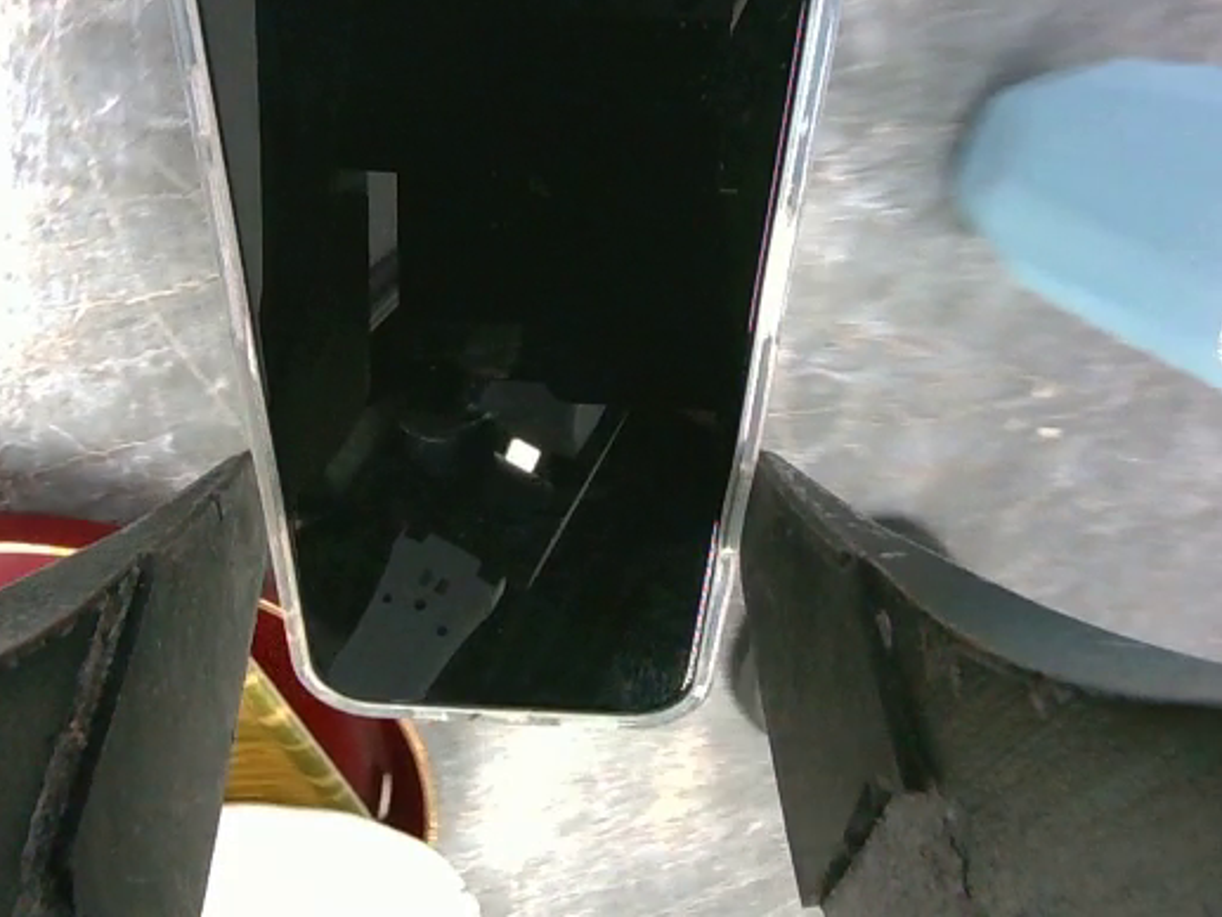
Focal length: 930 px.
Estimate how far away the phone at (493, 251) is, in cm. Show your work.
Physical span ≈ 7.5 cm
Opposite edges: (221, 251), (790, 251)
Span in the image = 790 − 221 = 569 px
Depth = focal length × physical span / span in the image = 930 × 7.5 / 569 = 12.3 cm
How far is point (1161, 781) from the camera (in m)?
0.052
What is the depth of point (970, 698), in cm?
7.0
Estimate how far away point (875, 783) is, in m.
0.088
